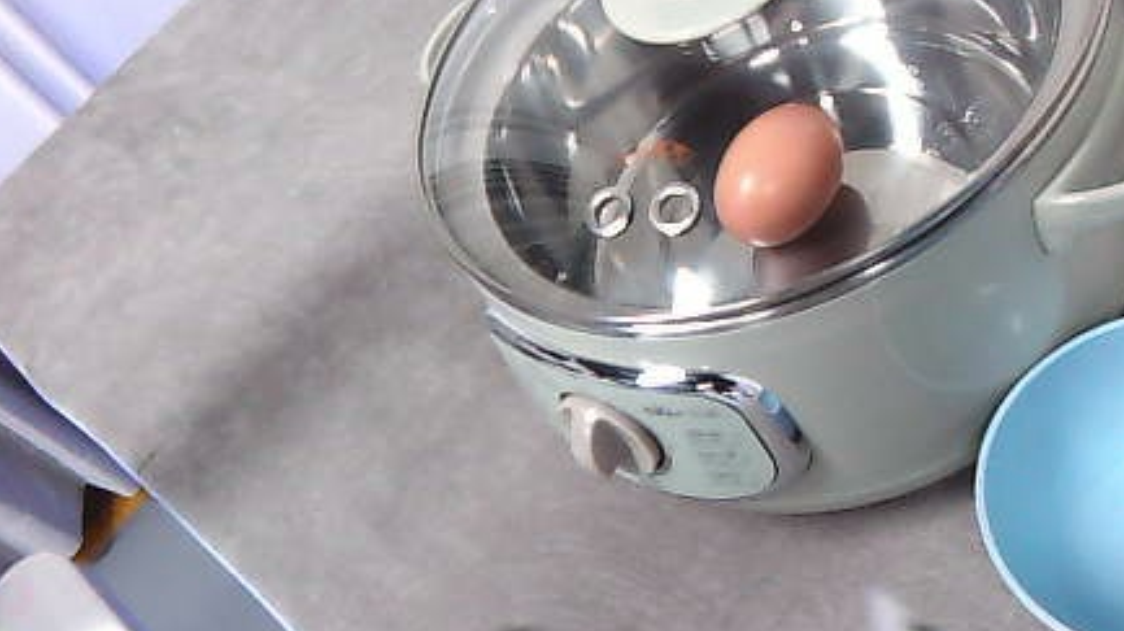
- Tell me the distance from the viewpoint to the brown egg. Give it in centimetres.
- about 42.1 centimetres
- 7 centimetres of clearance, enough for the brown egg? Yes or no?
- yes
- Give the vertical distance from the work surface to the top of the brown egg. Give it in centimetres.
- about 8.8 centimetres
